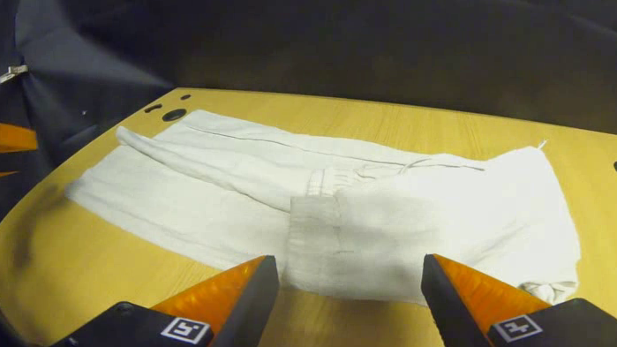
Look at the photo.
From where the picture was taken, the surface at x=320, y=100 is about 50.1 cm away.
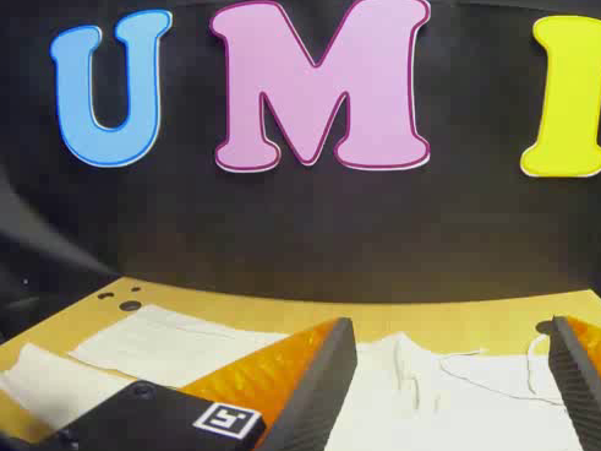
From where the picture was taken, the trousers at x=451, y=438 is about 38.3 cm away.
